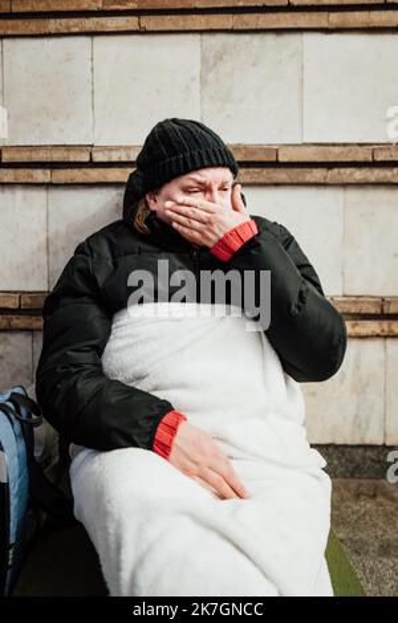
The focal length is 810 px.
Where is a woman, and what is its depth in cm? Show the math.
Location: (191, 385)
Endpoints: (167, 122), (211, 591)
Apparent size = sqrt((211 - 167)^2 + (591 - 122)^2) = 471 px
True size: about 95.4 cm
Distance from the camera = focal length * true size / apparent size = 810 * 95.4 / 471 = 164.1 cm
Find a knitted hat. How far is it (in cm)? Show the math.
Location: (175, 157)
Endpoints: (126, 183), (218, 135)
Apparent size = sqrt((218 - 126)^2 + (183 - 135)^2) = 104 px
True size: about 22.4 cm
Distance from the camera = focal length * true size / apparent size = 810 * 22.4 / 104 = 174.5 cm
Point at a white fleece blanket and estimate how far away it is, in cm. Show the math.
Location: (174, 504)
Endpoints: (182, 305), (227, 594)
Apparent size = sqrt((227 - 182)^2 + (594 - 305)^2) = 292 px
True size: about 54.7 cm
Distance from the camera = focal length * true size / apparent size = 810 * 54.7 / 292 = 151.7 cm
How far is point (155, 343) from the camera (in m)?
1.692
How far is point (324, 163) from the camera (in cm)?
208.2
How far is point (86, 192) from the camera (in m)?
2.119
